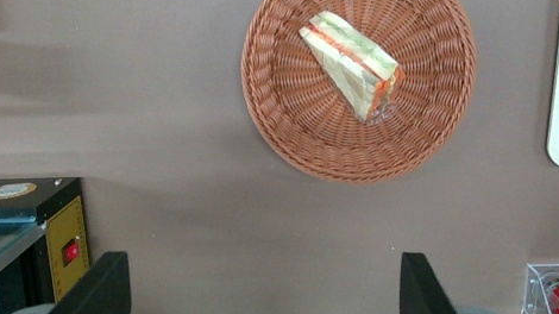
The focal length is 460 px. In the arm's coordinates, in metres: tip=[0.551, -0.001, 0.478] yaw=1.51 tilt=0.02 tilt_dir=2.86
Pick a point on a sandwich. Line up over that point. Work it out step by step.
Sandwich: at (350, 63)
Going straight down, the gripper lands at: (290, 101)
Gap right in the picture ≈ 0.070 m
Gap up in the picture ≈ 0.054 m
Picture right, in the arm's axes = (cos(yaw), sin(yaw)) = (cos(1.51), sin(1.51)) = (0.061, 0.998)
Picture up, in the arm's axes = (-sin(yaw), cos(yaw)) = (-0.998, 0.061)
Move = gap right · picture right + gap up · picture up = 0.070 · (0.061, 0.998) + 0.054 · (-0.998, 0.061) = (-0.050, 0.073) m
New position = tip + move = (0.551, -0.001) + (-0.050, 0.073) = (0.501, 0.072) m
Distance to move = √((-0.050)² + 0.073²) = 0.088 m
Lined up before moving (within 0.02 m)? 0.088 ≥ 0.02, so no
